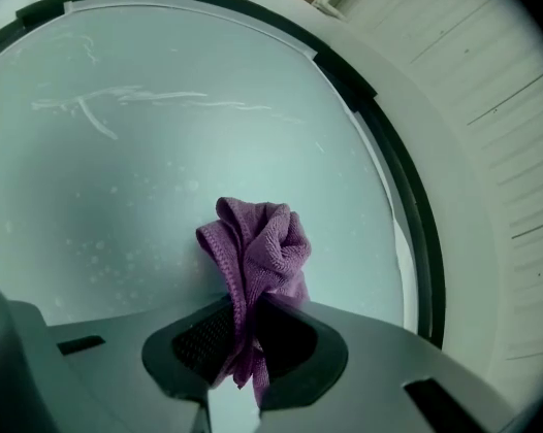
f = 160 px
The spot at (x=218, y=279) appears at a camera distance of 10.7 centimeters.
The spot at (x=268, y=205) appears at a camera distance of 11.3 centimeters.
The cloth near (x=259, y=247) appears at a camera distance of 9.9 centimeters.
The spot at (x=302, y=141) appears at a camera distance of 22.7 centimeters.
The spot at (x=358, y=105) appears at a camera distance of 92.6 centimeters.
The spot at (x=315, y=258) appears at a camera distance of 16.6 centimeters.
